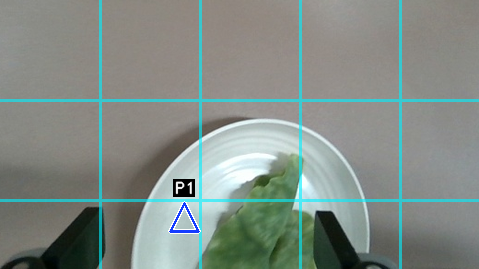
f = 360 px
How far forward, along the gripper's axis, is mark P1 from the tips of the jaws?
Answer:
Approximately 104 millimetres.
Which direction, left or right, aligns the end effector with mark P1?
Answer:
I'd say left.
